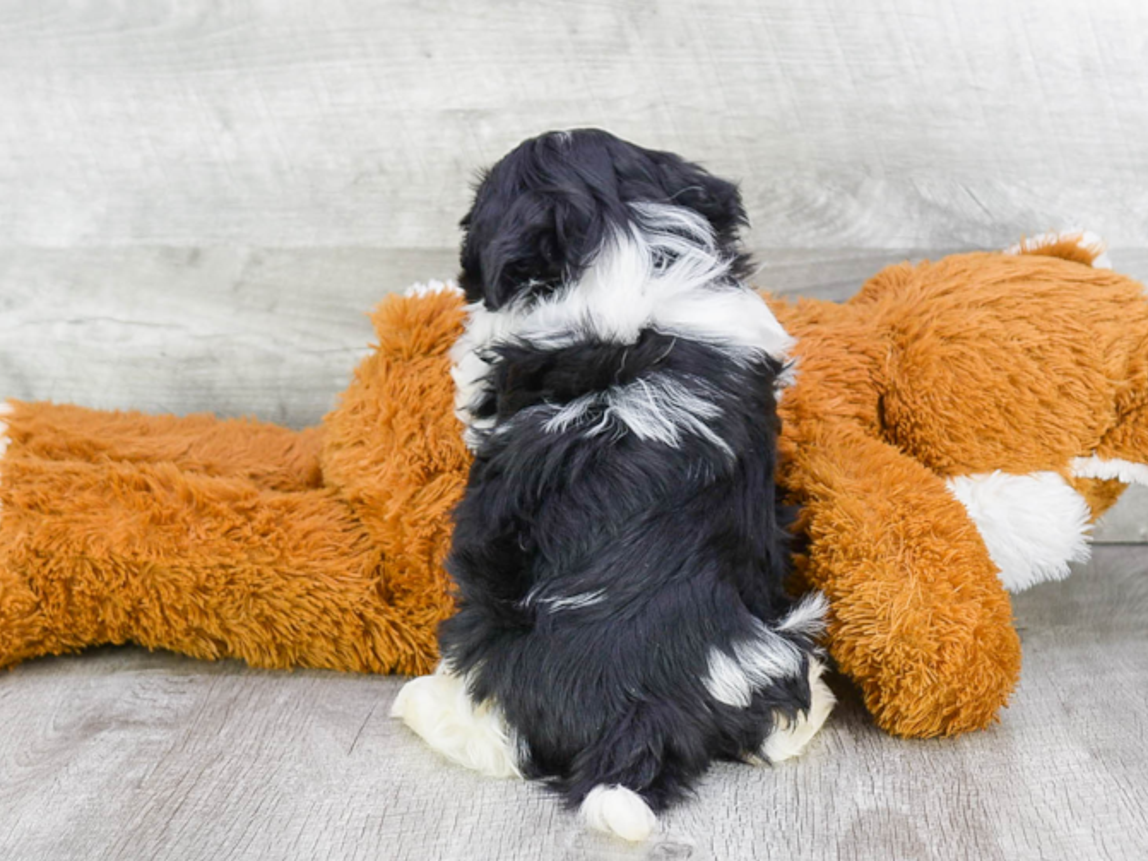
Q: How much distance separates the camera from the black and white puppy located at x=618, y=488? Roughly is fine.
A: It's about 72 cm away.
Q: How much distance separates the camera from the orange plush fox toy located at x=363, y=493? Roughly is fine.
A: It's about 84 cm away.
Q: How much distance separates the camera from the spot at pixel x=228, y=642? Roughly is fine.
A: It's about 84 cm away.
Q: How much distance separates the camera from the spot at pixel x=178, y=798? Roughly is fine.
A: It's about 74 cm away.
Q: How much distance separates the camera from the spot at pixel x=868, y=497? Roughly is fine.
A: It's about 78 cm away.
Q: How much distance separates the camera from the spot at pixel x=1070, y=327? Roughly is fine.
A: It's about 83 cm away.
